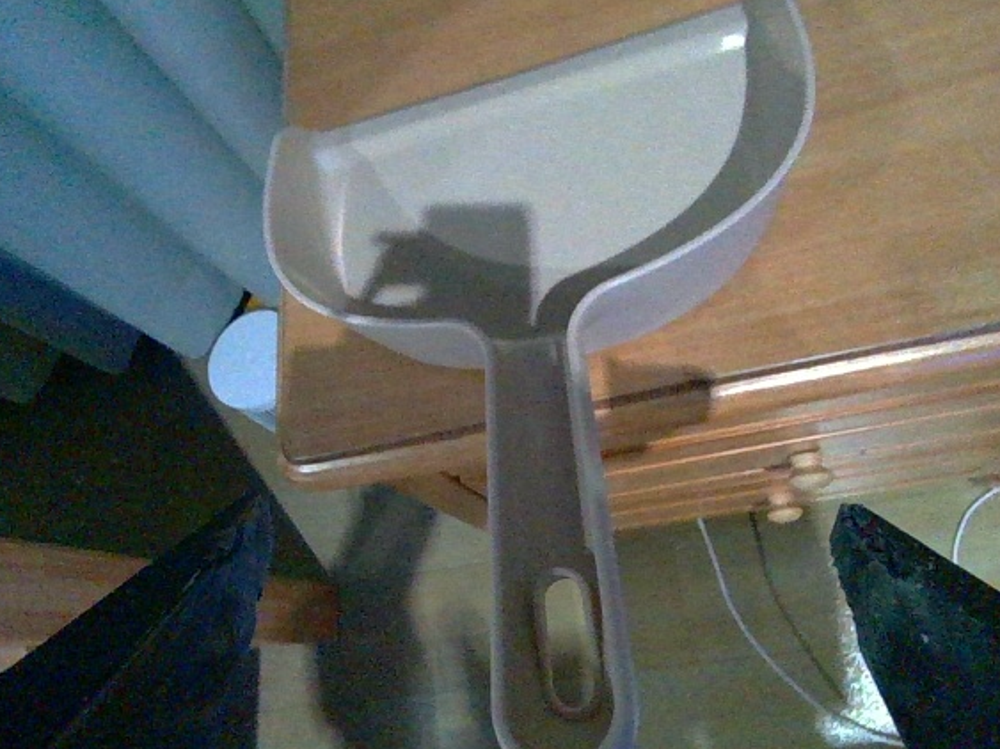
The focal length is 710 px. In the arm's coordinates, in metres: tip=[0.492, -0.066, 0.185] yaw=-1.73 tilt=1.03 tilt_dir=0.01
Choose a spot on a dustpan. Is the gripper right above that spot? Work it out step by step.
Dustpan: pixel (540, 169)
Spot straight below the gripper: (599, 609)
Offset right in the image: about -0.021 m
Offset up in the image: about 0.201 m
Image right, in the arm's axes = (cos(yaw), sin(yaw)) = (cos(-1.73), sin(-1.73)) = (-0.159, -0.987)
Image up, in the arm's axes = (-sin(yaw), cos(yaw)) = (0.987, -0.159)
Move = offset right * image right + offset up * image up = -0.021 * (-0.159, -0.987) + 0.201 * (0.987, -0.159) = (0.202, -0.011) m
Target = tip + move = (0.492, -0.066) + (0.202, -0.011) = (0.694, -0.077) m
Length of the move = sqrt(0.202^2 + (-0.011)^2) = 0.202 m
Lined up (within 0.02 m)? 0.202 >= 0.02, so no
